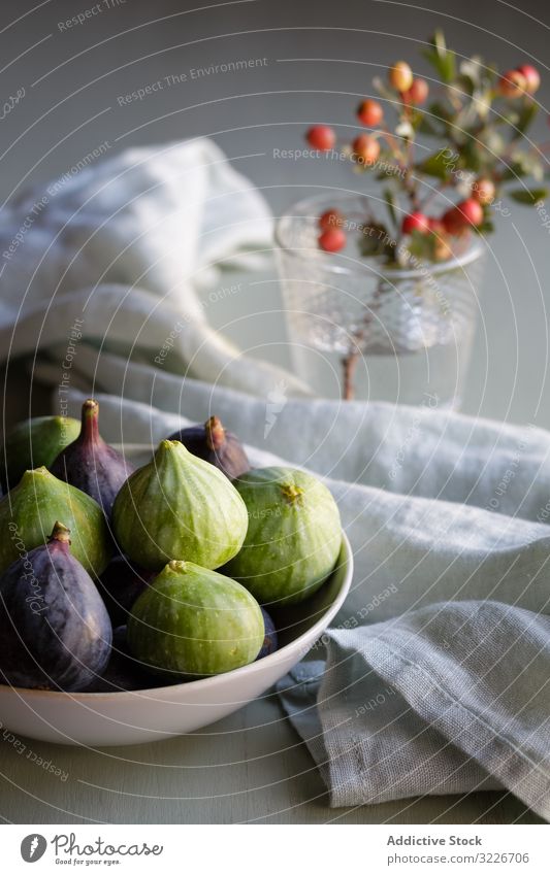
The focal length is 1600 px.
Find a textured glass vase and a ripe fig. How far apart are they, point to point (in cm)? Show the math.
Textured glass vase: at (376, 314), depth ≈ 83.3 cm
Ripe fig: at (195, 623), depth ≈ 53.1 cm
Gap in the image plane ≈ 14.9 cm
Depth gap = 83.3 - 53.1 = 30.2 cm
Total distance = sqrt(gap in the image plane^2 + depth gap^2) = sqrt(14.9^2 + 30.2^2) = 33.7 cm
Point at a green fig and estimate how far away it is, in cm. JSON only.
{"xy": [286, 535], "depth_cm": 57.7}
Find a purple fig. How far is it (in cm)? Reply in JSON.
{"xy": [93, 462], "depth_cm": 59.3}
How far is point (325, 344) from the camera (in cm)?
87.1
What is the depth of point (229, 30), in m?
1.115
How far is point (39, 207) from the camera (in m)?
0.955
